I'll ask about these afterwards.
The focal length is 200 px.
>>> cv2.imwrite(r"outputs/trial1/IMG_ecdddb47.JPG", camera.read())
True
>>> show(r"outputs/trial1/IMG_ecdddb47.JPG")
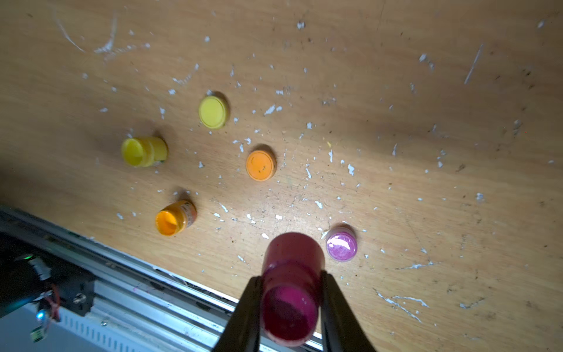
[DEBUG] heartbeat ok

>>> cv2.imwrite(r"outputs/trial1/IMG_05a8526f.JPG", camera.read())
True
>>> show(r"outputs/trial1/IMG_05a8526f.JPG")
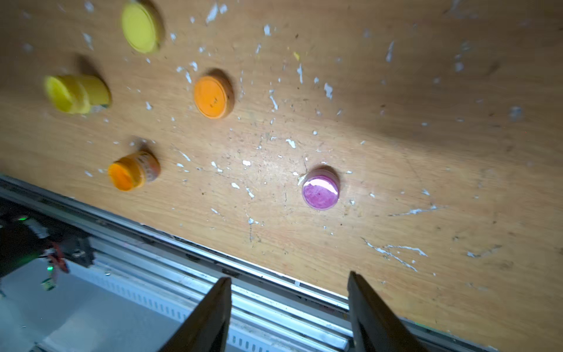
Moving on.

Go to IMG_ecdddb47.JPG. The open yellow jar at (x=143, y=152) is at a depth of 9 inches.
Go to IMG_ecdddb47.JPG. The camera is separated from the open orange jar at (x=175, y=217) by 9 inches.
